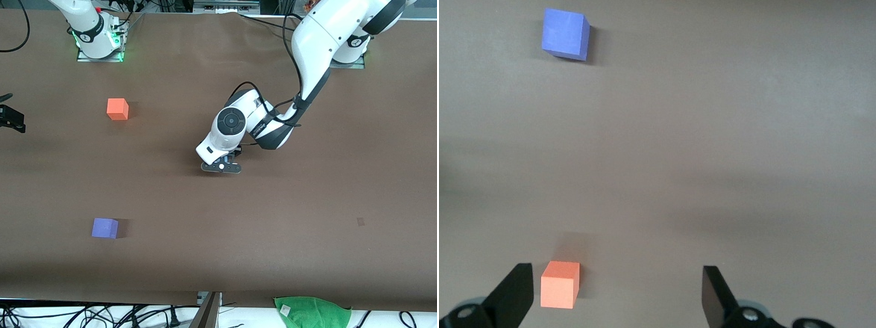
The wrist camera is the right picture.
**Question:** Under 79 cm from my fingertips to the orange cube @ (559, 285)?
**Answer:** Yes

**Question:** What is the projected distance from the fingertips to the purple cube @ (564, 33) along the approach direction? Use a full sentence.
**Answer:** Depth-wise, along the approach, the purple cube @ (564, 33) lies in front of the fingers by 30.7 cm.

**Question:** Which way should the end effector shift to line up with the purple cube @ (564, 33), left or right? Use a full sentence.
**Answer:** Relative to the end effector, the purple cube @ (564, 33) falls on the left.

